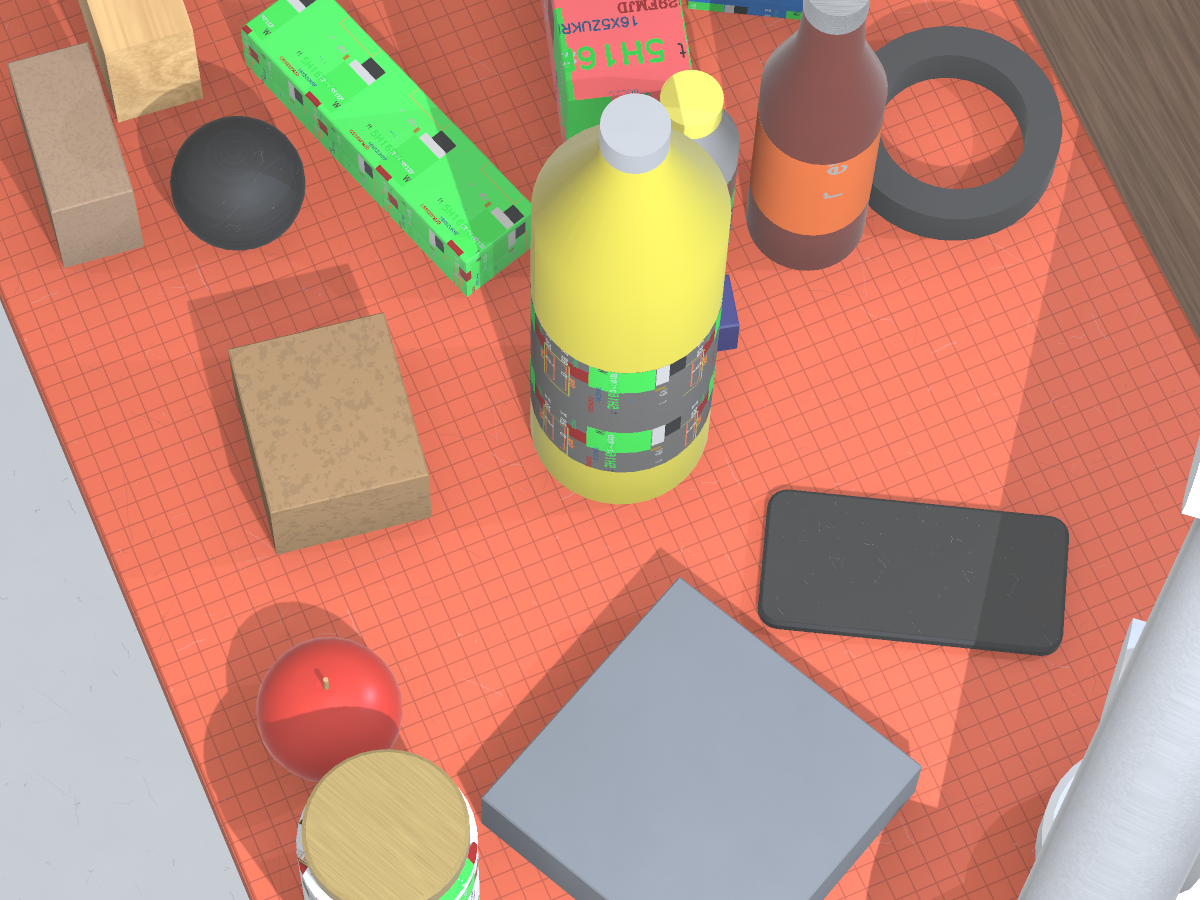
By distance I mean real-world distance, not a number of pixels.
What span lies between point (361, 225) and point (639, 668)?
28.8 cm

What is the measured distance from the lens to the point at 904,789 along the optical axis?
1.861m

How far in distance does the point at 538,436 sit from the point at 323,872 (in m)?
0.284

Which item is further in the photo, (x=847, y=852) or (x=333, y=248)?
(x=333, y=248)

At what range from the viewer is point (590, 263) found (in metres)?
1.731

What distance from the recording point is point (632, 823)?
184.6 cm

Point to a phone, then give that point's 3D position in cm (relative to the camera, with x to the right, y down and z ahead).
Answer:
(914, 572), at (15.2, 5.9, 193.2)

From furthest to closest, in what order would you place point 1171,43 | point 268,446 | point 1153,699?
point 1171,43 > point 268,446 > point 1153,699

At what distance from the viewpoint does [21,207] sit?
201.0 cm

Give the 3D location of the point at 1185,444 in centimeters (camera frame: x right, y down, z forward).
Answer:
(28.8, -0.3, 197.0)

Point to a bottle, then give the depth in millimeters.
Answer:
(816, 138), 1875 millimeters

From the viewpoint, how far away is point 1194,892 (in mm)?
1843

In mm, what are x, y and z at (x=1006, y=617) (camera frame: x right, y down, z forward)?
(195, 80, 1923)

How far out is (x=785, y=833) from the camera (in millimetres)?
1846

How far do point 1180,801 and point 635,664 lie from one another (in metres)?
0.355

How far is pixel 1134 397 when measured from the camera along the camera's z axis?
6.493ft

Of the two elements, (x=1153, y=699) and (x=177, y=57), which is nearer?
(x=1153, y=699)

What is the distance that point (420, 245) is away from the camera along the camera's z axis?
2.001m

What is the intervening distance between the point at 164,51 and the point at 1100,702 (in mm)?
559
